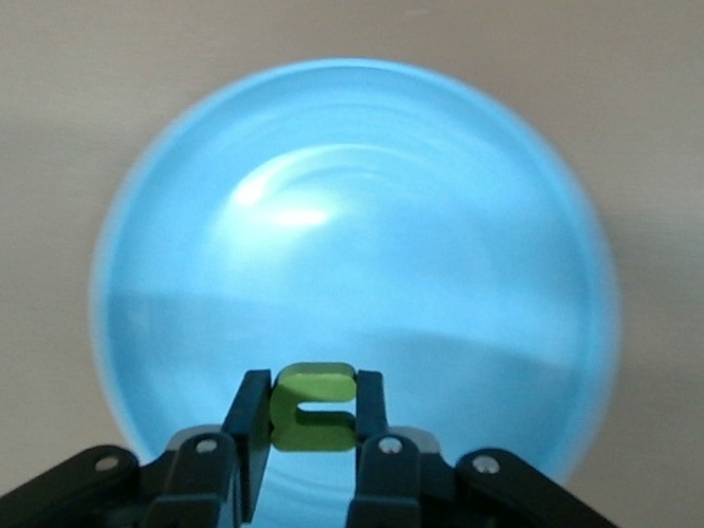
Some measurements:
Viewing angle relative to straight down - 8°
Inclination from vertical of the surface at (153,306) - 65°
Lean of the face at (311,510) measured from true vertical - 62°
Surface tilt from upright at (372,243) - 89°
